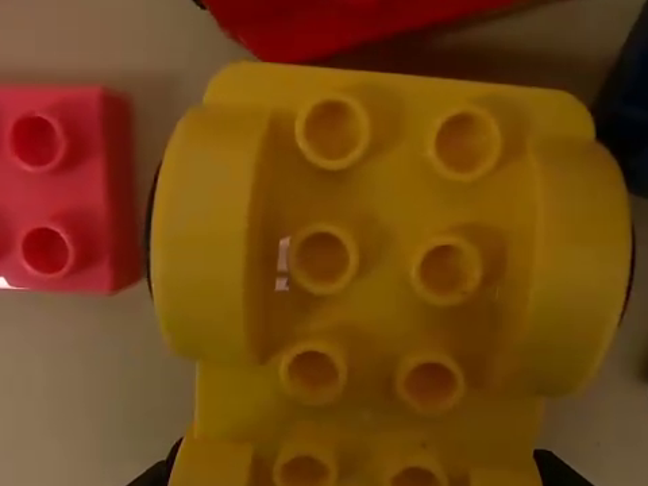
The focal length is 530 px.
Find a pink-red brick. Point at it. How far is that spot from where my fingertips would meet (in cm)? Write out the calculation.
Where the fingertips would meet: at (351, 485), depth ≈ 9.5 cm
Pink-red brick: at (20, 188), depth ≈ 8.1 cm
Forward = object depth - fingertip depth = 8.1 - 9.5 = -1.4 cm
Right of the fingertips ≈ -5.2 cm
Down from the fingertips ≈ -5.1 cm
Distance = √(forward² + right² + down²) = √((-1.4)² + (-5.2)² + (-5.1)²) = 7.4 cm
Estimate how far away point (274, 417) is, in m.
0.075
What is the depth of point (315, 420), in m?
0.075
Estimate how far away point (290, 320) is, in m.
0.068
